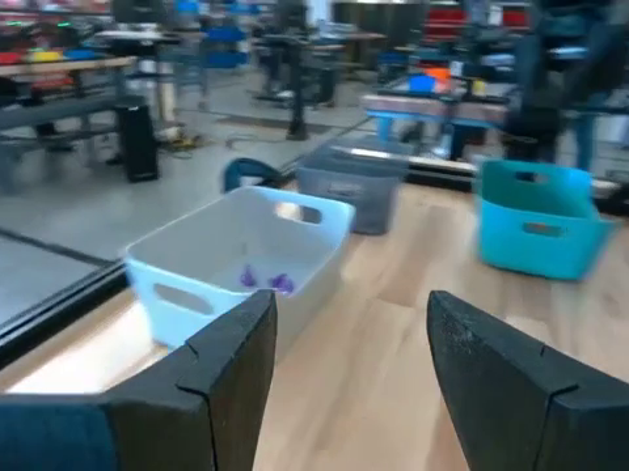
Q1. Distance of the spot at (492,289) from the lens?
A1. 17.7 in.

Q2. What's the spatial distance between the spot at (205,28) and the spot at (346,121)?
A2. 76.2 in.

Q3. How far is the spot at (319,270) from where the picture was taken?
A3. 14.6 in.

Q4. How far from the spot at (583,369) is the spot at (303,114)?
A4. 196.3 in.

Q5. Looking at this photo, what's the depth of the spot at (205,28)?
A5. 191.7 in.

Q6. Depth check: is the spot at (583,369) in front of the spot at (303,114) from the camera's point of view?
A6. Yes.

